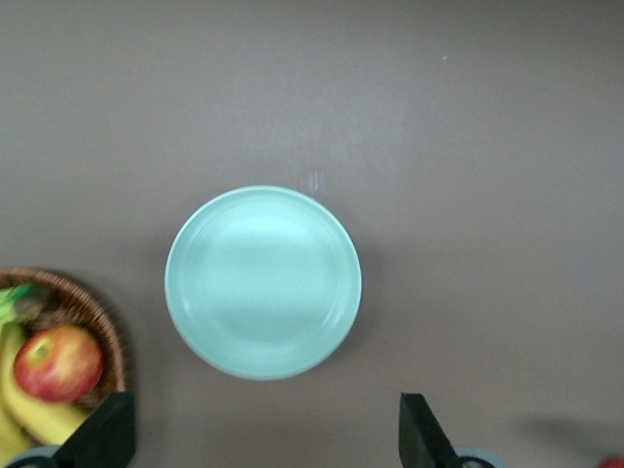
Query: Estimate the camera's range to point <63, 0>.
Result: 17.6 in
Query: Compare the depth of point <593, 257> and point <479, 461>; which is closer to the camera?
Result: Point <479, 461>
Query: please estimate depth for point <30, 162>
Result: 18.1 in
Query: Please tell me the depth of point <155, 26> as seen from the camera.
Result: 17.8 in
